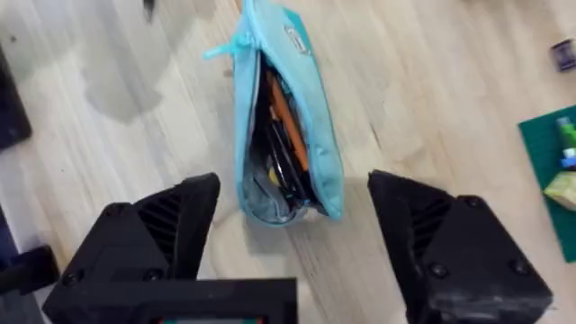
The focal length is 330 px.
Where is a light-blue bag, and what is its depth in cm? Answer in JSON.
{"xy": [271, 40], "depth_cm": 29.3}
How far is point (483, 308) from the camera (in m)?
0.10
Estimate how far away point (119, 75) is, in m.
0.39
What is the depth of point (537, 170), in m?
0.36
